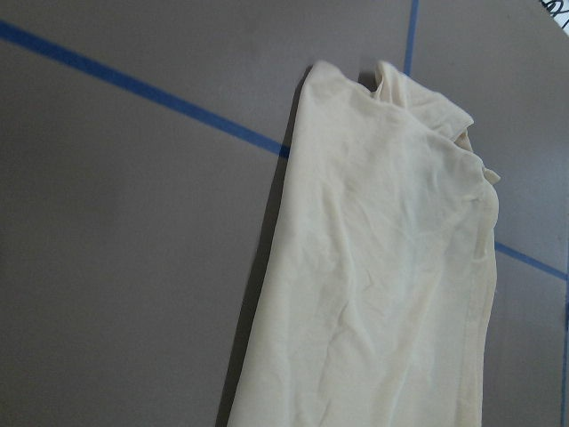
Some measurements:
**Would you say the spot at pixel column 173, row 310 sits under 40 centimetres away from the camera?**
Yes.

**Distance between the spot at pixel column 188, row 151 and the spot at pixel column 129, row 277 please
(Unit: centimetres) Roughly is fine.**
Approx. 9 centimetres.

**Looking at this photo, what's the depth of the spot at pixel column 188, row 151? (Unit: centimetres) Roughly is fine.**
Approx. 27 centimetres.

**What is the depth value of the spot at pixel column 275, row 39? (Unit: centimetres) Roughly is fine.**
Approx. 33 centimetres.

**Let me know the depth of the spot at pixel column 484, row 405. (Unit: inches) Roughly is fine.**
Approx. 18 inches.

